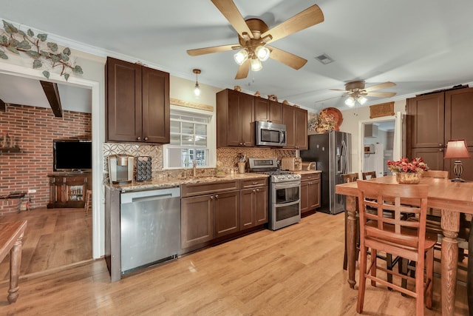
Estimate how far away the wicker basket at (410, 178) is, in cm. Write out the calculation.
Edge pixels: (396, 178), (421, 178)
Actual size ≈ 24.4 cm
Size in pixels = 421 − 396 = 25 px
Focal length ≈ 210 px
Depth = focal length × actual size ÷ size in pixels = 210 × 24.4 ÷ 25 = 205.0 cm
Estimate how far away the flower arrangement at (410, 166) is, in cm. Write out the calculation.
Edge pixels: (386, 165), (427, 165)
Actual size ≈ 38.5 cm
Size in pixels = 427 − 386 = 41 px
Depth = focal length × actual size ÷ size in pixels = 210 × 38.5 ÷ 41 = 197.2 cm
